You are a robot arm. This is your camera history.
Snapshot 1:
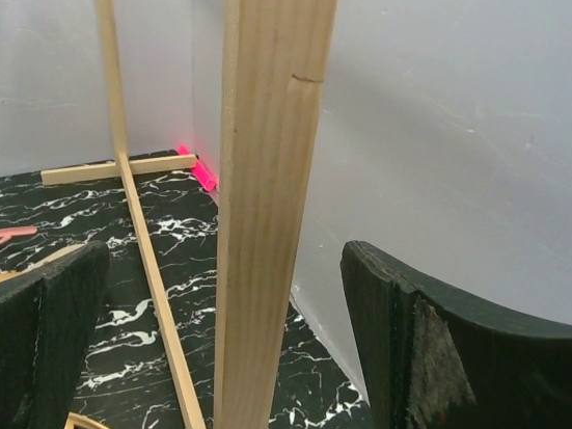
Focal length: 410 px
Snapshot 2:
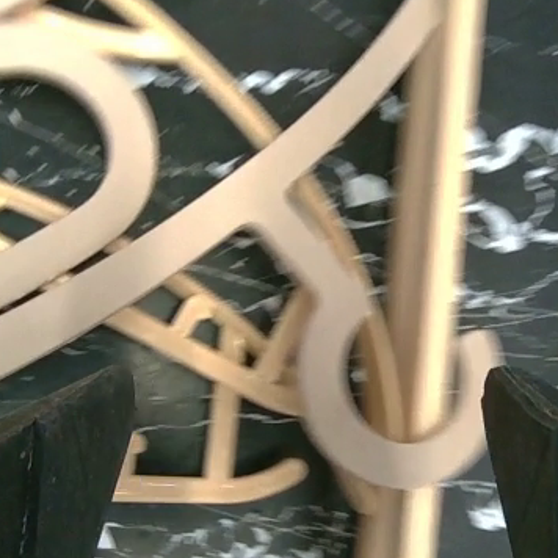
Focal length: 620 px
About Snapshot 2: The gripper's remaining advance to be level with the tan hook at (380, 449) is 0.014 metres.
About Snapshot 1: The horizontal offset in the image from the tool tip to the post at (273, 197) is 0.015 metres to the right.
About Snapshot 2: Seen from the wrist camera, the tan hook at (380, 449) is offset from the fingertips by 0.022 metres to the right.
